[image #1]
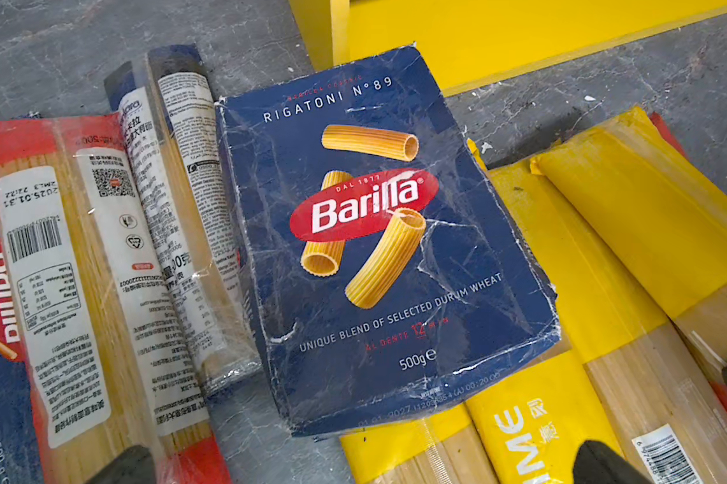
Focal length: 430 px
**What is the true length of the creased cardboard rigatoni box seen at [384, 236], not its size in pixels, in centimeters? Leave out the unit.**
20.4

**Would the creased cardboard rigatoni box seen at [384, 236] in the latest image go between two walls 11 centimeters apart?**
no

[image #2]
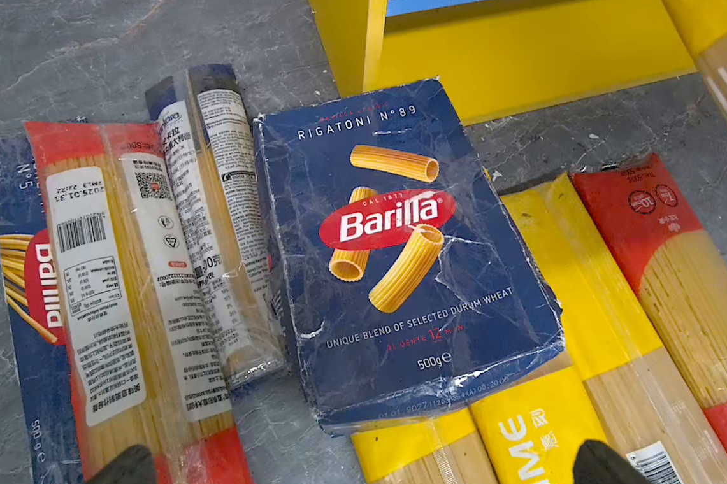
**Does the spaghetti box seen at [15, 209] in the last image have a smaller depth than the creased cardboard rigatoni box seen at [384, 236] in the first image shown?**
no

